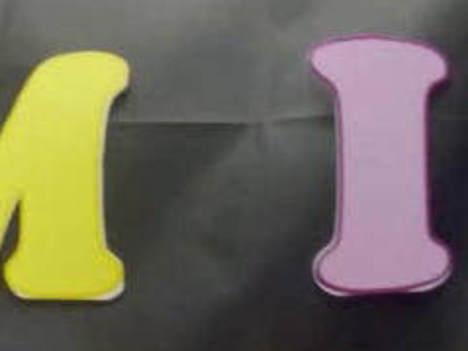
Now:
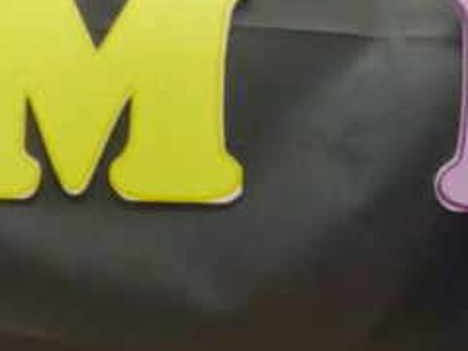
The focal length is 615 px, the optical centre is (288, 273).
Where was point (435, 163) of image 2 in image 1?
[313, 249]
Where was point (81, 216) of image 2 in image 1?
out of view
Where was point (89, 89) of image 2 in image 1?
out of view
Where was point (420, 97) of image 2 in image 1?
[295, 181]
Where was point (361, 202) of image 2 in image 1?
[238, 294]
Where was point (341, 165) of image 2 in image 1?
[216, 257]
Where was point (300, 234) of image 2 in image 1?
[182, 327]
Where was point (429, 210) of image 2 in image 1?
[311, 296]
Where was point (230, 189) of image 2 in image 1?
[112, 285]
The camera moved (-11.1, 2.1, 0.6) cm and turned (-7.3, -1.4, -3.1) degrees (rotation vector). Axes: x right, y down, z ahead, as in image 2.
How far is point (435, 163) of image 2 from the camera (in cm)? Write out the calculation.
Match in image 1: (313, 249)
Lens distortion: too large to triangulate
Depth ≈ 64.5 cm
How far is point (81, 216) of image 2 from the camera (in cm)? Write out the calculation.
Match in image 1: out of view, so can't triangulate
Depth ≈ 68.5 cm
